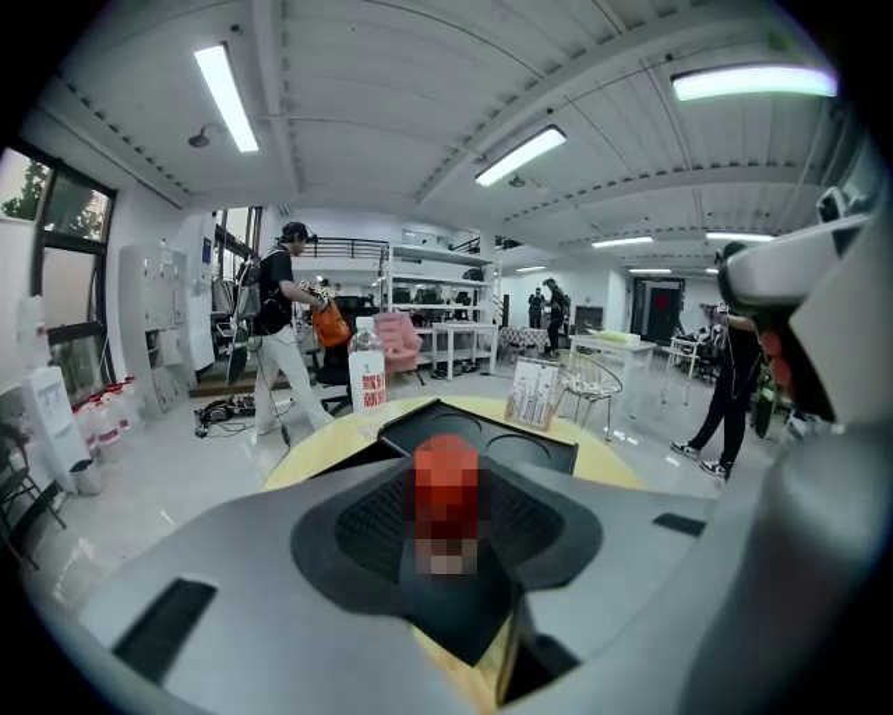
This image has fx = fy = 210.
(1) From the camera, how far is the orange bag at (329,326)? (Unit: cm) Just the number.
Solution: 161.4
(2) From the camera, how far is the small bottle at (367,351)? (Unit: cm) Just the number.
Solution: 35.3
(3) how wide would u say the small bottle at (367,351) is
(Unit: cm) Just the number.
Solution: 6.2
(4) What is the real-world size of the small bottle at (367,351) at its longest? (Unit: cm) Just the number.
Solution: 17.5
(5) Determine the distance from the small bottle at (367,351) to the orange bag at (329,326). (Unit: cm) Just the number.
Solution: 153.4
